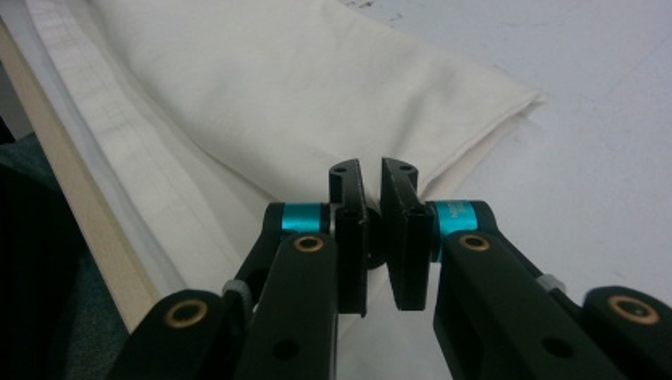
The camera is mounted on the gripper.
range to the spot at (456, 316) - 0.068 meters
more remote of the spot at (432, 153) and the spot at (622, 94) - the spot at (622, 94)
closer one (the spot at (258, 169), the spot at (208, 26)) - the spot at (258, 169)
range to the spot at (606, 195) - 0.167 meters
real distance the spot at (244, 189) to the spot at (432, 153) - 0.093 meters
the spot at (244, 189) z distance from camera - 0.162 meters
